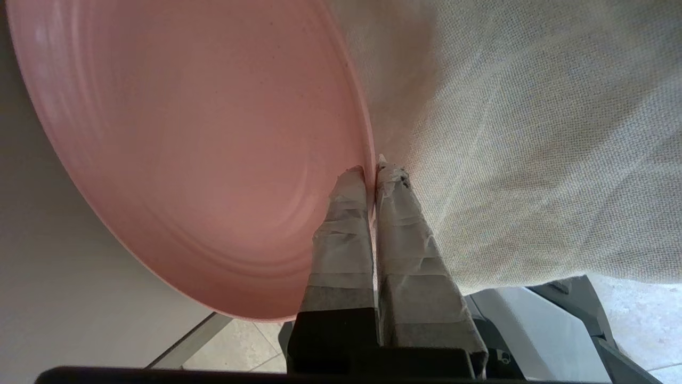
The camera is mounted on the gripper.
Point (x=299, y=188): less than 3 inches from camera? no
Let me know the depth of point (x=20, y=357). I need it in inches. 7.6 inches
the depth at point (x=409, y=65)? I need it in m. 0.113 metres
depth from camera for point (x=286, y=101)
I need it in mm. 167 millimetres
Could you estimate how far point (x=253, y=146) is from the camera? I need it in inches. 7.5 inches
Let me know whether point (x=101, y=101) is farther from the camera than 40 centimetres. no
